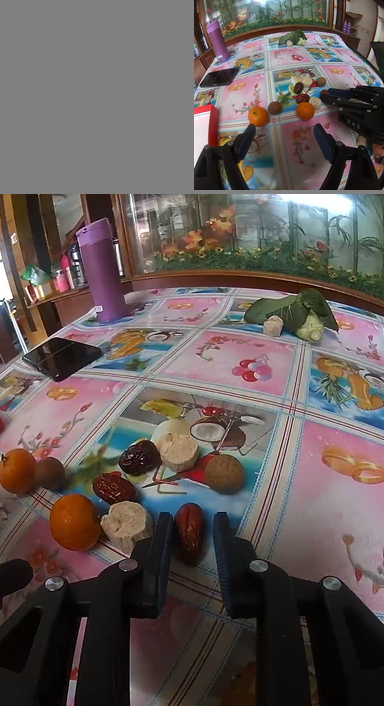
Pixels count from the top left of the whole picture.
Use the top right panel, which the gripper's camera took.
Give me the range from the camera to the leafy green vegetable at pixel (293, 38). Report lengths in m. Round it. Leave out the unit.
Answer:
0.34
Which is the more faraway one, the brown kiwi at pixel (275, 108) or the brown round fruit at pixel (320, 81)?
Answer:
brown round fruit
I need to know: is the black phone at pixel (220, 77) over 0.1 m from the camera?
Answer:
Yes.
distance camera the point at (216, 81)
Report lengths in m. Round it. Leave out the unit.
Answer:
0.21
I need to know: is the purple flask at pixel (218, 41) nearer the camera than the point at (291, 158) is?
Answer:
No.
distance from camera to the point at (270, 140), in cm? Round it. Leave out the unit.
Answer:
13
